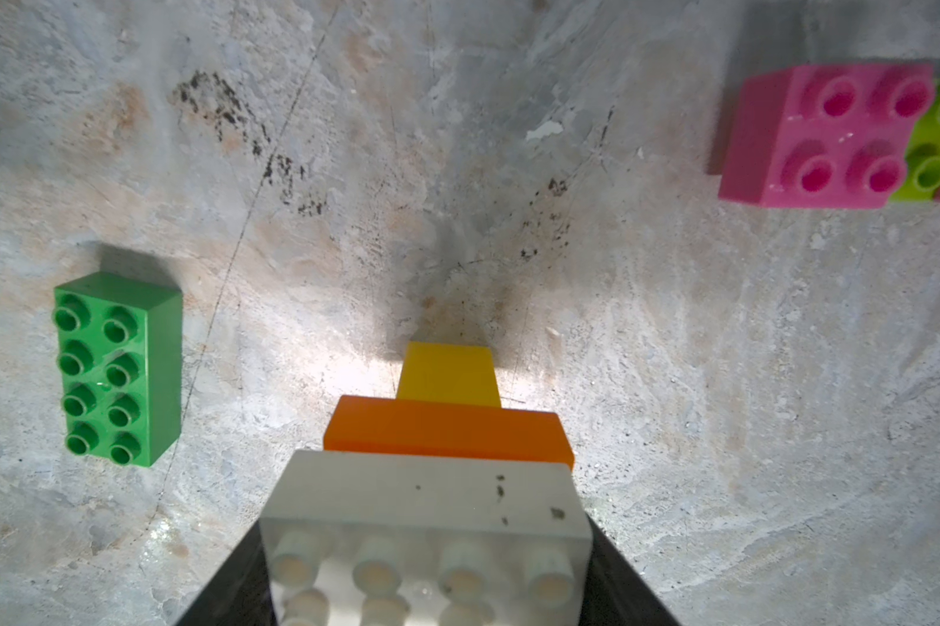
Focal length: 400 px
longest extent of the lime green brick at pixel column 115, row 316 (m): 0.07
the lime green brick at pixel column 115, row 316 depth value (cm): 13
